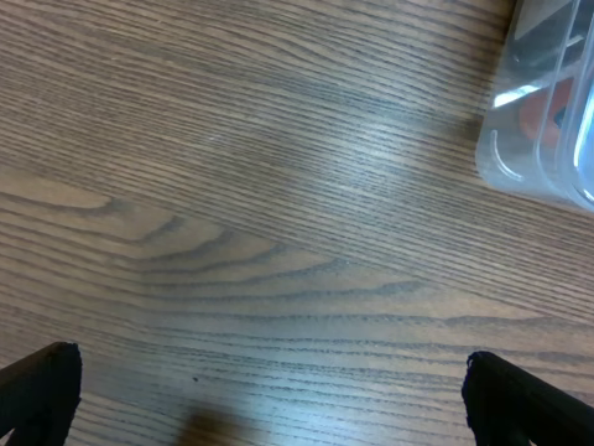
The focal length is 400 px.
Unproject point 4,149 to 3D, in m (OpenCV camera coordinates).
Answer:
(-0.171, -0.043, 0.223)

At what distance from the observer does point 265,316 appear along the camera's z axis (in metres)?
0.230

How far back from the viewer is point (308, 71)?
21.8cm

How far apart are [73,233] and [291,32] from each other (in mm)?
168

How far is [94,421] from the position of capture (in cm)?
23.7

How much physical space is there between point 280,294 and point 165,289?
6.7 centimetres

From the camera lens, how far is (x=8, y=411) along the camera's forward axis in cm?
6.7

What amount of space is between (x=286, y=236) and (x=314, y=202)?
2.4 centimetres

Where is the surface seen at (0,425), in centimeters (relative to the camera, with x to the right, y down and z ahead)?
(-5.1, 3.5, 6.6)

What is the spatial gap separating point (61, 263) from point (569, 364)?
29.7cm

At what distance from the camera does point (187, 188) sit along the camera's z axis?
22.4cm

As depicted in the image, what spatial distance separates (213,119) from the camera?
221 mm

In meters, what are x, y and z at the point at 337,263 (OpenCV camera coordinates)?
(0.022, 0.023, 0.227)

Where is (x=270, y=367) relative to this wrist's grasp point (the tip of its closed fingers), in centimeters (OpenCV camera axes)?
(-0.9, 5.0, 13.8)

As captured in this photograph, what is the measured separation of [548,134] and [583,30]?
0.110ft

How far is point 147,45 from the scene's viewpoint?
21.7 centimetres

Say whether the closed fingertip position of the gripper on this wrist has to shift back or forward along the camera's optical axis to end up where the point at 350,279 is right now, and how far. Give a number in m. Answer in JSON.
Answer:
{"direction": "forward", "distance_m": 0.133}

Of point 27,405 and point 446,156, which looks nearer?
point 27,405

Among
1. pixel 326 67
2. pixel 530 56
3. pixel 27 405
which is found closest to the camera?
pixel 27 405

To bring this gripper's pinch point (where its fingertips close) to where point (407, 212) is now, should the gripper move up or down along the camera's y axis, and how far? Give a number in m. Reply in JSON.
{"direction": "up", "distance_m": 0.040}

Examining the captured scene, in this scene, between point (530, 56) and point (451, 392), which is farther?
point (451, 392)

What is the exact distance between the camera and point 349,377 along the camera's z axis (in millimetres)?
233

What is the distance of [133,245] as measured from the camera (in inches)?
8.94

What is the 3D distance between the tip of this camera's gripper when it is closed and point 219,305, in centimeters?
14.1

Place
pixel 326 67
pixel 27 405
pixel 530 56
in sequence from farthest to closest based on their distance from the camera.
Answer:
1. pixel 326 67
2. pixel 530 56
3. pixel 27 405

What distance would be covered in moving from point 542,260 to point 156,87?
0.764 feet

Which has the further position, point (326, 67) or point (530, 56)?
point (326, 67)
